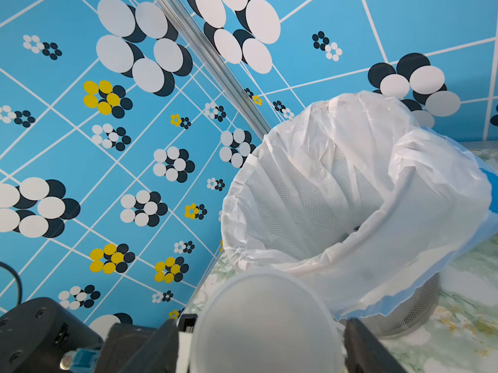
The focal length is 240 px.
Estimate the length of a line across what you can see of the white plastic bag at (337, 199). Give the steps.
Actual size: about 25.3 cm
Endpoints: (261, 144), (437, 271)
Apparent size = sqrt((437 - 261)^2 + (271 - 144)^2) = 217 px
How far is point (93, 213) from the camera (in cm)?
57.9
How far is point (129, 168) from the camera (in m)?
0.611
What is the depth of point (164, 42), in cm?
61.8
